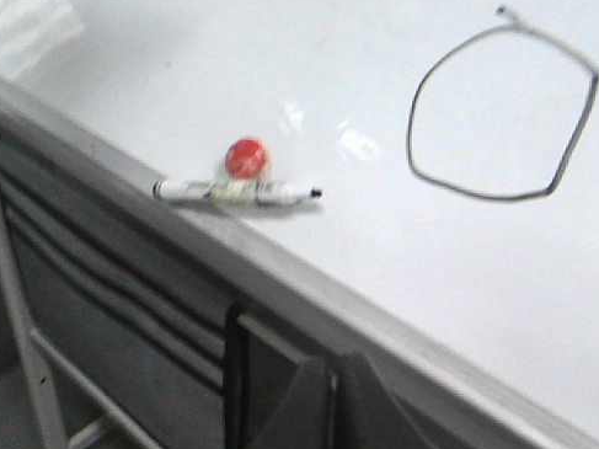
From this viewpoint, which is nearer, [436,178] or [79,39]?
[436,178]

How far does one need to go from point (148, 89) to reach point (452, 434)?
0.33m

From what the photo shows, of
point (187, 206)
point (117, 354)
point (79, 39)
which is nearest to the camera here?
point (187, 206)

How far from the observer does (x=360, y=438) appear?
8.3 centimetres

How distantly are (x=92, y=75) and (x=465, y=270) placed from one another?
1.130 ft

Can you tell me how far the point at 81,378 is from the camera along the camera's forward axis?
0.82 metres

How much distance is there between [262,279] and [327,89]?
5.25 inches

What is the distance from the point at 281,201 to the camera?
38.4 centimetres

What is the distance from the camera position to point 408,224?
0.35 meters

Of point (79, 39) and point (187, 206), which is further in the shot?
point (79, 39)

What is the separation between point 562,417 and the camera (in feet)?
0.96

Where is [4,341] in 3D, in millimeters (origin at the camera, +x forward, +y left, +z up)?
(1241, 581, -232)

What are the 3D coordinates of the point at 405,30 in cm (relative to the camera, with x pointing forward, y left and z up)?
(36.1, -6.4, 11.7)

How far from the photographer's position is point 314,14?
397mm

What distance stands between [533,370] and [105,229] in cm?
43.9

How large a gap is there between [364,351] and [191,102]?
219mm

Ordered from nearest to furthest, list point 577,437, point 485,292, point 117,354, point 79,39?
point 577,437 → point 485,292 → point 79,39 → point 117,354

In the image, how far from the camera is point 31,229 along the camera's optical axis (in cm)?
72.7

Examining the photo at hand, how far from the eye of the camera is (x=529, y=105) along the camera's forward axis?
31.7 centimetres

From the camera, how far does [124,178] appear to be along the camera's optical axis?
0.47m

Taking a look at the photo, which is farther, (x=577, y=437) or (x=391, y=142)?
(x=391, y=142)

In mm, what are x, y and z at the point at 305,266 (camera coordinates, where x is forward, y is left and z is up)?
(381, -4, -27)

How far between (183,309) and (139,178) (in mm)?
151
